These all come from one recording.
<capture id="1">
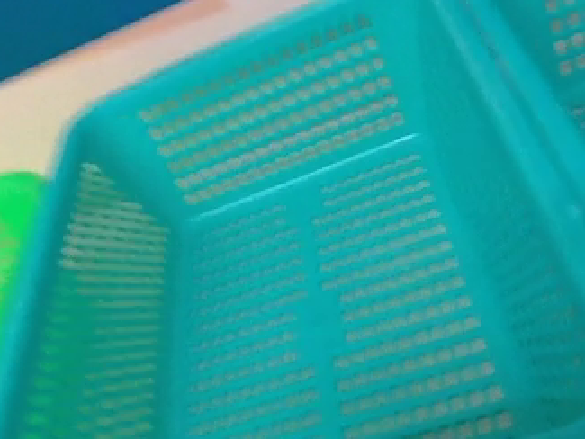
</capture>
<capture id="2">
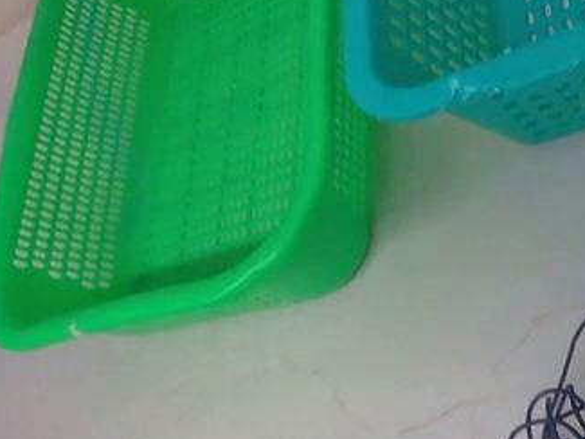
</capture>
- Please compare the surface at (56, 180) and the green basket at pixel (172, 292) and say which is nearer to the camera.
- the green basket at pixel (172, 292)
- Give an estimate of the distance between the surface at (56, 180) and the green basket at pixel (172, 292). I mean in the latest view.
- 20.2 centimetres
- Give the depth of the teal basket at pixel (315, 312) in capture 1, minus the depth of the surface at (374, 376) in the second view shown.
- 5.7 centimetres
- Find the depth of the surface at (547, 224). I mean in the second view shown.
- 33.1 centimetres
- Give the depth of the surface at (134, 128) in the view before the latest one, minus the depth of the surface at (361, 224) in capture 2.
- 11.4 centimetres
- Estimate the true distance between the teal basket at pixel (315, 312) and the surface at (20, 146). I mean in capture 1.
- 30.4 centimetres
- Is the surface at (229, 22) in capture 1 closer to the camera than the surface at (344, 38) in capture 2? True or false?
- false
